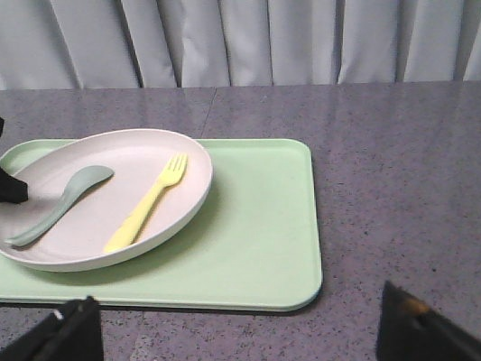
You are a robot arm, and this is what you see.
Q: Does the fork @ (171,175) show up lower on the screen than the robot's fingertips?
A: No
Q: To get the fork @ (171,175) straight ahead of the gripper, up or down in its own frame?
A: Down
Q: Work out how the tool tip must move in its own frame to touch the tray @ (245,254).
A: 11mm right, 109mm down and 258mm forward
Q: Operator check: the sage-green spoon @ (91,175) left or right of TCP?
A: Left
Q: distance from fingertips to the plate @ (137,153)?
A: 435mm
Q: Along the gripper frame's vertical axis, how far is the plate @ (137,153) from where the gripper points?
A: 56mm down
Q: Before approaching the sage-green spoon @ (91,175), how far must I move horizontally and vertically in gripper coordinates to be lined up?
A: 154mm left and 68mm down
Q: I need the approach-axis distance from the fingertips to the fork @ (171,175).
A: 375mm
